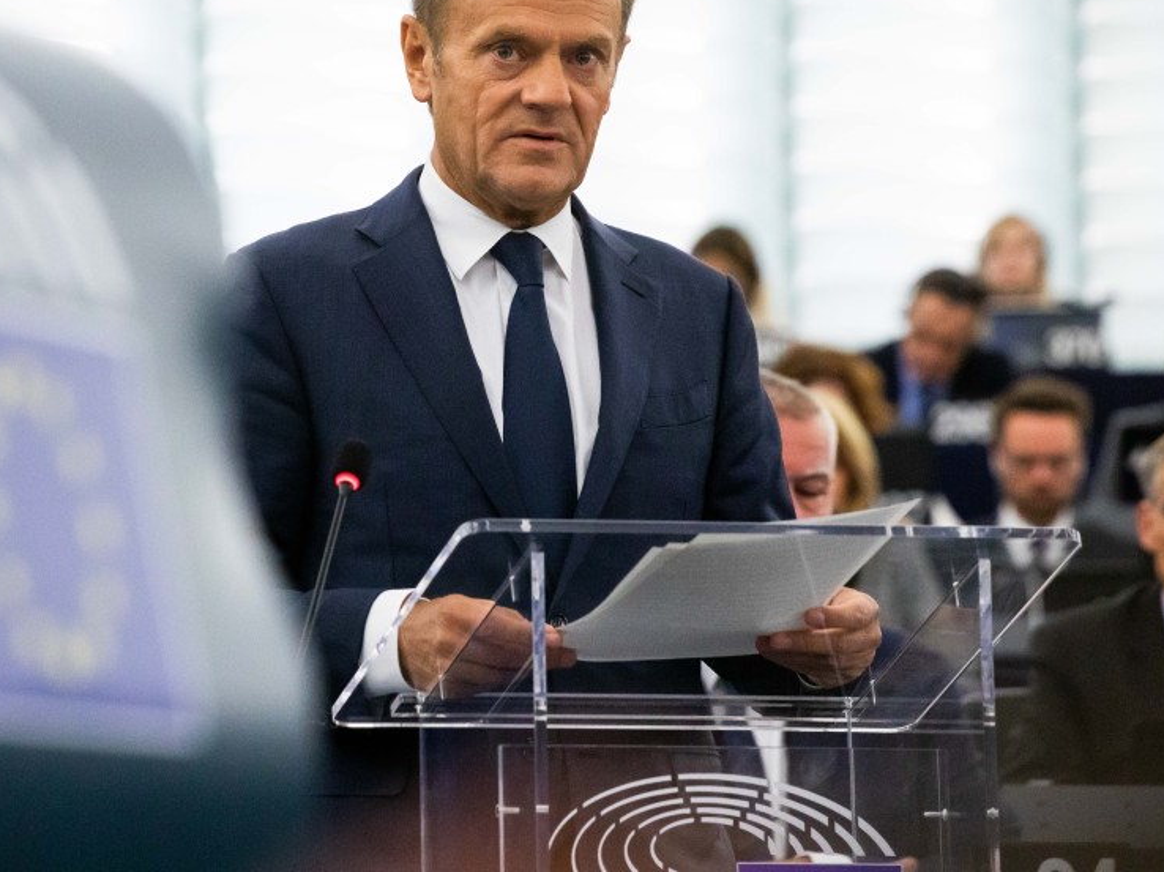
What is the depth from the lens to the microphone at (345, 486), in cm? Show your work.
Opposite edges: (348, 441), (306, 652)
Real size across the view ≈ 15.7 cm
Apparent size = √((348 − 306)² + (652 − 441)²) = 215 px
Focal length ≈ 4470 px
Distance = focal length × real size ÷ apparent size = 4470 × 15.7 ÷ 215 = 326.4 cm
